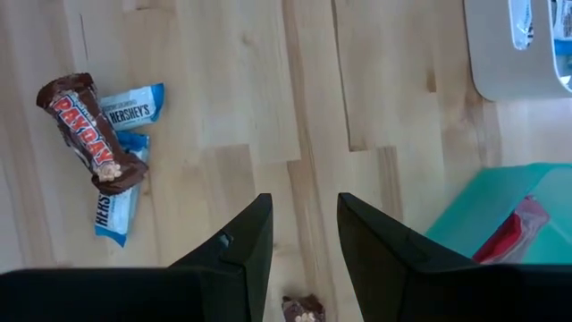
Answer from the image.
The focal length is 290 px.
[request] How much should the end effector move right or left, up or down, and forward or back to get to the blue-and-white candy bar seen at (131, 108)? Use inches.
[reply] Left by 5.2 in / up by 0.5 in / forward by 5.3 in
